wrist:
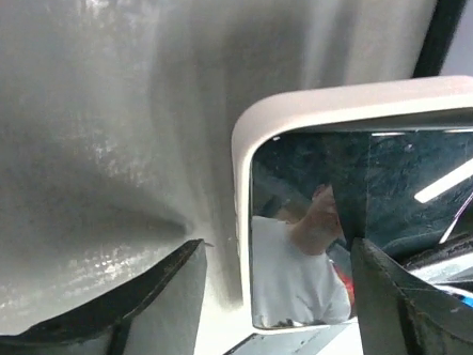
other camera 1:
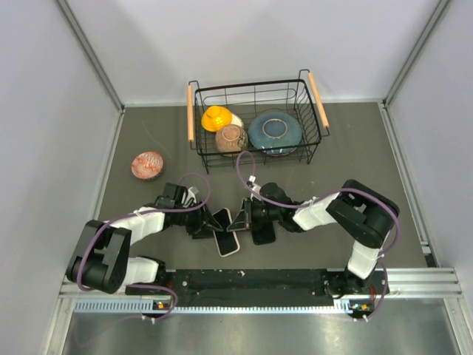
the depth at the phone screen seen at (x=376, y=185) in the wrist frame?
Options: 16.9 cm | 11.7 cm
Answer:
11.7 cm
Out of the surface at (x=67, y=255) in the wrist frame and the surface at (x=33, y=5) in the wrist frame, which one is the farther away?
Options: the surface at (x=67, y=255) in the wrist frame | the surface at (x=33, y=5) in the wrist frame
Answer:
the surface at (x=67, y=255) in the wrist frame
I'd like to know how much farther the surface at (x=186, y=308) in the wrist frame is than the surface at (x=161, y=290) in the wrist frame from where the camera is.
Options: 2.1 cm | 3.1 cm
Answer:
2.1 cm
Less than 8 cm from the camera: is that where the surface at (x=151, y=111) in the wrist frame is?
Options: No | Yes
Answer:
No
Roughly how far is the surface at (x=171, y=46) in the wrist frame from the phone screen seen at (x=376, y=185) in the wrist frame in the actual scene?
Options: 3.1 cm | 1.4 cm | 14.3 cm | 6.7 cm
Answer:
6.7 cm
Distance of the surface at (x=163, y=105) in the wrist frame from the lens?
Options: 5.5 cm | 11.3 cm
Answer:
11.3 cm
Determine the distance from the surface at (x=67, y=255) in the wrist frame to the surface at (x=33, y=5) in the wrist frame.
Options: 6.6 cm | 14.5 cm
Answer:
6.6 cm
